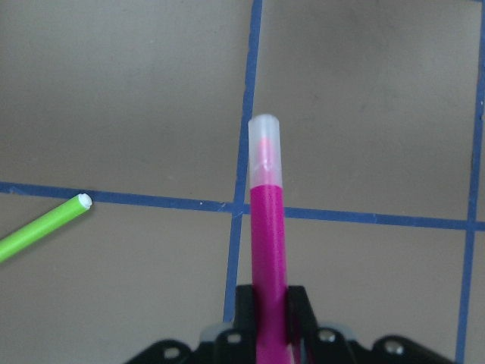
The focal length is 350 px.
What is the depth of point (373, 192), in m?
0.351
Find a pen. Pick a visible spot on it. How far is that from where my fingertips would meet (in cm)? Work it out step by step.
Where the fingertips would meet: pixel (269, 309), depth: about 16.0 cm
Pen: pixel (270, 286), depth: about 14.7 cm
Forward = object depth - fingertip depth = 14.7 - 16.0 = -1.3 cm
Right of the fingertips: about -0.1 cm
Down from the fingertips: about -1.4 cm
Total distance = sqrt(forward^2 + right^2 + down^2) = sqrt((-1.3)^2 + (-0.1)^2 + (-1.4)^2) = 1.9 cm
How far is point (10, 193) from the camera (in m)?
0.318
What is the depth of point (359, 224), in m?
0.349
